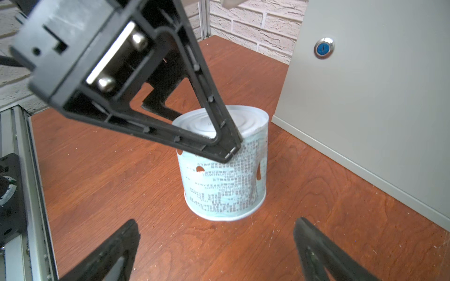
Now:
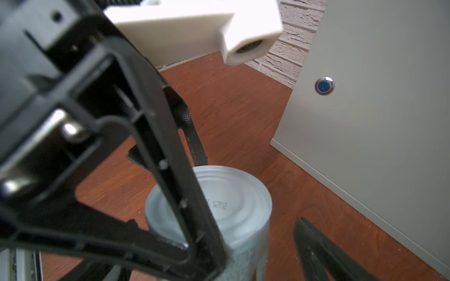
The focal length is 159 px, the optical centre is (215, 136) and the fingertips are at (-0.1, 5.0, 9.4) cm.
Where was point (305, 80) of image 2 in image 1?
[303, 45]
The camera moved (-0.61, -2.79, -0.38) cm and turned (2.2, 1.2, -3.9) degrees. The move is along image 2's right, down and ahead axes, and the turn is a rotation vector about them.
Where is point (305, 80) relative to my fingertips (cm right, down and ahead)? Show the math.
Same point in image 1: (303, 45)
Lens distortion: small, but non-square pixels can throw off triangulation
Estimated depth ≈ 25.8 cm
Right of the camera ≈ 14.6 cm
Down from the camera ≈ -8.7 cm
Offset = (right, down, depth) - fingertips = (14.6, -8.7, 25.8) - (-0.1, 5.0, 9.4) = (14.7, -13.7, 16.4) cm
Would the fingertips close on that exact spot? no
